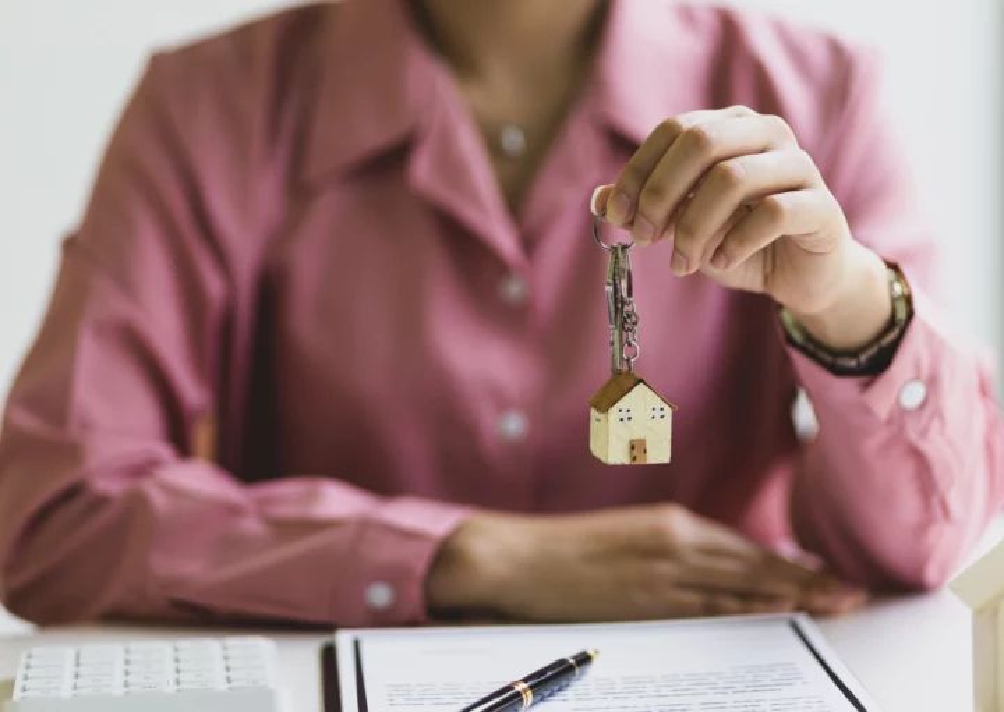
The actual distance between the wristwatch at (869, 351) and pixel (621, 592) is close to 0.149 m.
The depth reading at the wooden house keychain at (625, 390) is 0.729 m.
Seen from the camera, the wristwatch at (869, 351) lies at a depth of 0.835 m.
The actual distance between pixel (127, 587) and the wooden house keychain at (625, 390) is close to 0.269 m.
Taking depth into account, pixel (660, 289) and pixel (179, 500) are 0.257 m apart.
